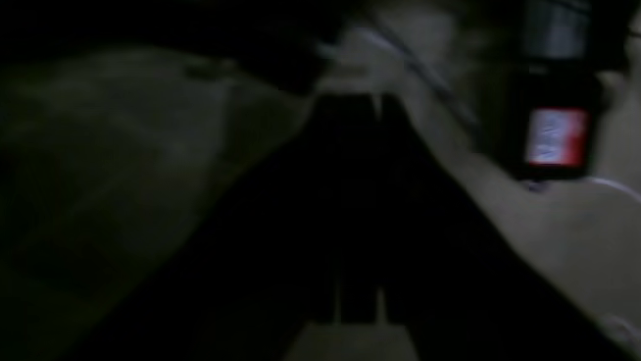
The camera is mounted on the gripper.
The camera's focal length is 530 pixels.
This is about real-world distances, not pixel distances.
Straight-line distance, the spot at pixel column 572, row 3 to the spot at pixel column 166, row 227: 607 millimetres.
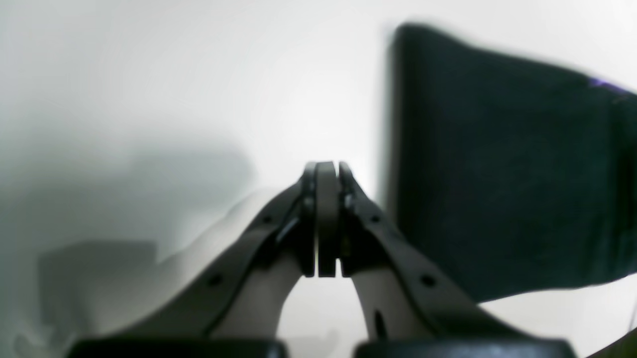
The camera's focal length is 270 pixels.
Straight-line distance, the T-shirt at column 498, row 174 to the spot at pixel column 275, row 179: 170 millimetres.
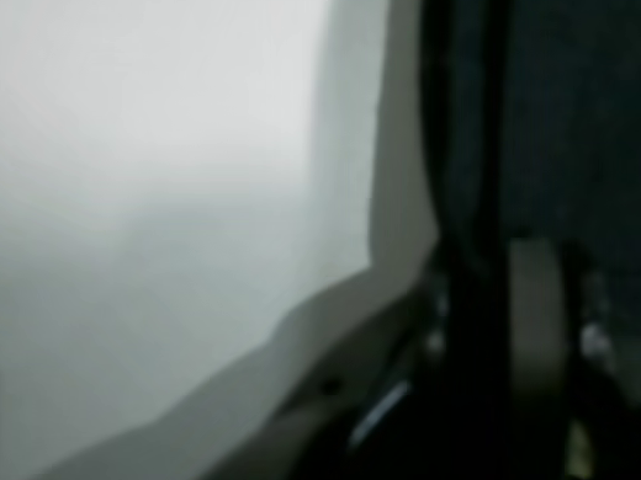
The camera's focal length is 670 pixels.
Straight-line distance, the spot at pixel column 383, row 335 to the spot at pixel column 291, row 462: 28 millimetres.
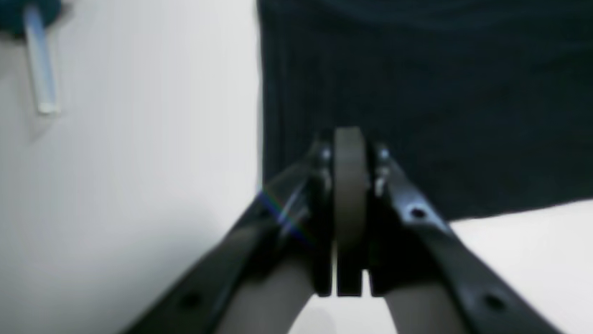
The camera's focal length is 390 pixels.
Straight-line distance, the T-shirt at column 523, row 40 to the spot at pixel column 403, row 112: 89 millimetres.
